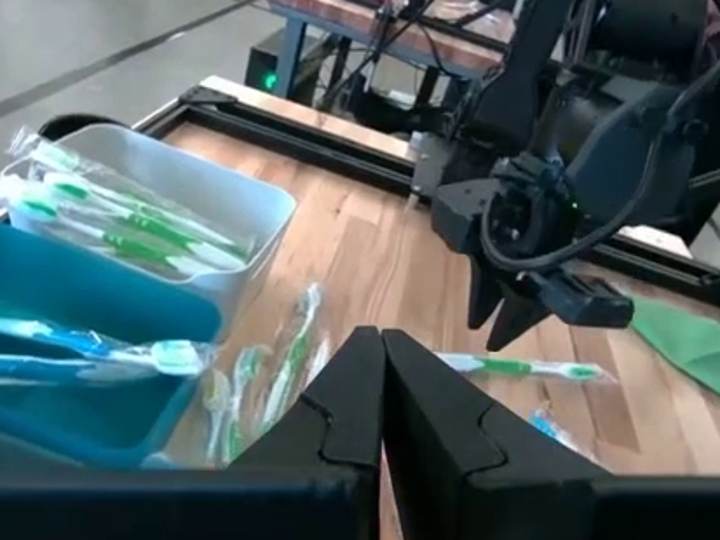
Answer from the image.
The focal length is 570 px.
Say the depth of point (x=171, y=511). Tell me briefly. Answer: Around 3.4 centimeters.
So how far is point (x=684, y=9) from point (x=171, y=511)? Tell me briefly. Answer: I get 41.6 centimeters.
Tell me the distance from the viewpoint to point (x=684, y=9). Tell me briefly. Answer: Roughly 35.0 centimeters.
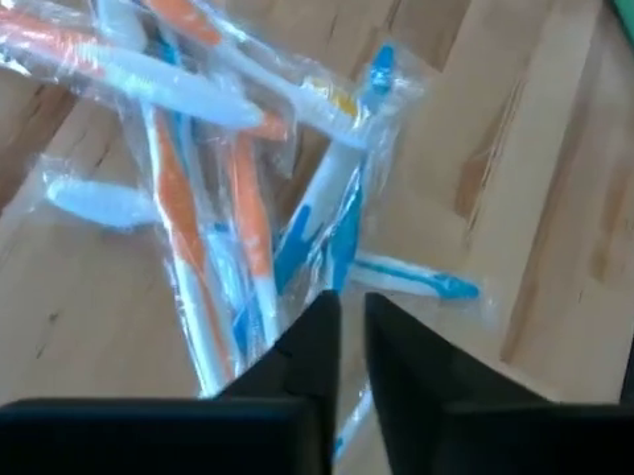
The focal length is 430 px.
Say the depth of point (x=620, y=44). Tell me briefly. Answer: Around 28.6 centimeters.
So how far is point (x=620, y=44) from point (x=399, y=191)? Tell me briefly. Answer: I get 21.0 centimeters.
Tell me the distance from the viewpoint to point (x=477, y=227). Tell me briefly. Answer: Roughly 22.3 centimeters.
